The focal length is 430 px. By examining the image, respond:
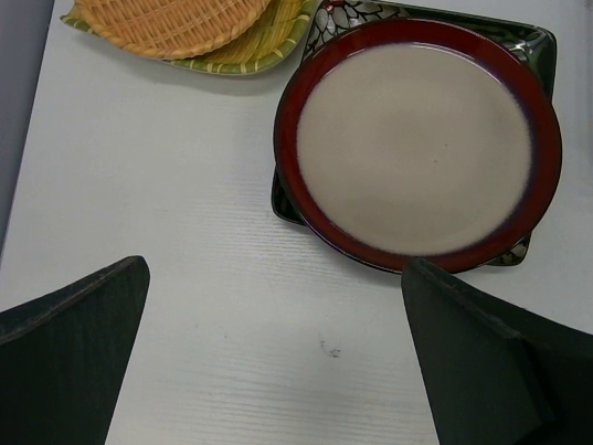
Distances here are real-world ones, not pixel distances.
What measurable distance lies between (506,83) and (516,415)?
1.007 feet

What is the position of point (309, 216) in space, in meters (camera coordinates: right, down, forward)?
(0.009, -0.004, 0.297)

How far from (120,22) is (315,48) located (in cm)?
16.0

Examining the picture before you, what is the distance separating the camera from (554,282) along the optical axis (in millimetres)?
323

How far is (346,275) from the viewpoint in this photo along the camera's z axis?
0.336 metres

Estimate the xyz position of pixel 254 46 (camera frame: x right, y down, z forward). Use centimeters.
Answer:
(-3.5, -14.5, 35.2)

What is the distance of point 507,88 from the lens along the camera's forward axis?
32.3 cm

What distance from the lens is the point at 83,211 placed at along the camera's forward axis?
0.363 meters

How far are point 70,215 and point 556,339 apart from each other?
374mm

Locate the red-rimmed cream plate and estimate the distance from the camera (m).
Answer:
(416,144), 0.322 m

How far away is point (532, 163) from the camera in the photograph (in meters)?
0.307

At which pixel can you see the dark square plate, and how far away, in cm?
(533,44), 32.6 cm

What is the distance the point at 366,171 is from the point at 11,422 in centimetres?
27.3

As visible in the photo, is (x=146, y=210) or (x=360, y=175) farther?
(x=146, y=210)

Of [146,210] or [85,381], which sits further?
[146,210]

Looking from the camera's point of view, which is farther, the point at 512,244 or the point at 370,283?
the point at 370,283

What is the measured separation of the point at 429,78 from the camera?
0.331 meters

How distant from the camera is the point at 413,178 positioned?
1.039ft

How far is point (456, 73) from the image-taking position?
0.330 meters
